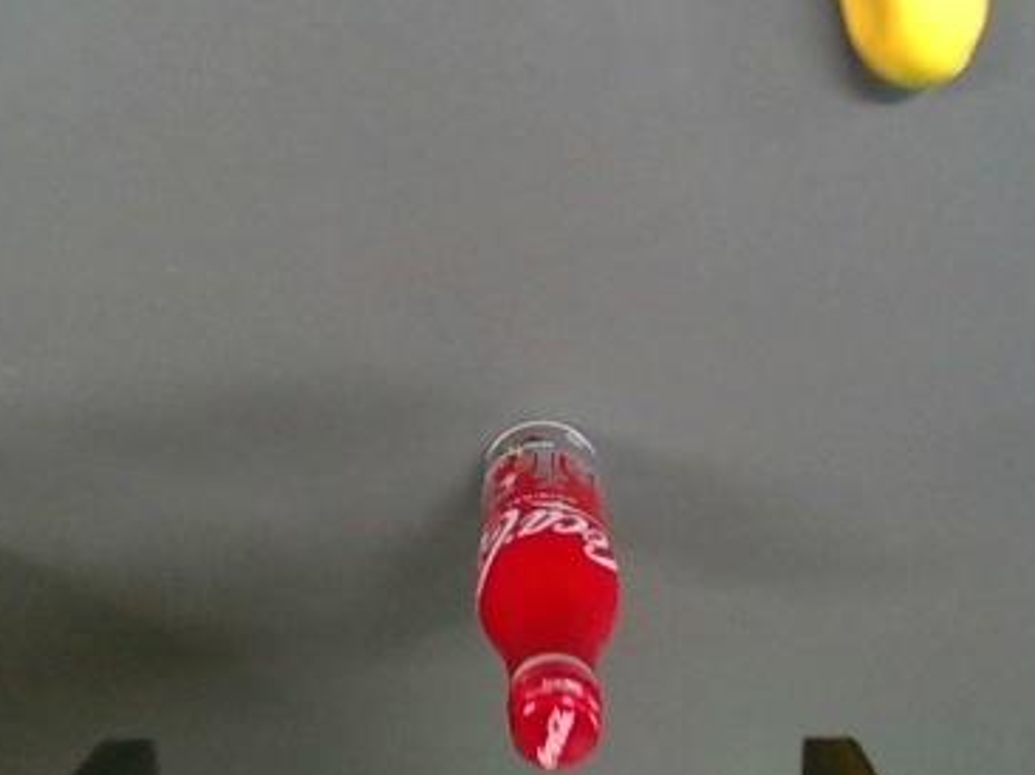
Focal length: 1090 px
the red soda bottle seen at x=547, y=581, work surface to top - 7.4 inches.
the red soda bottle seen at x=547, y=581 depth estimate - 13.8 inches.
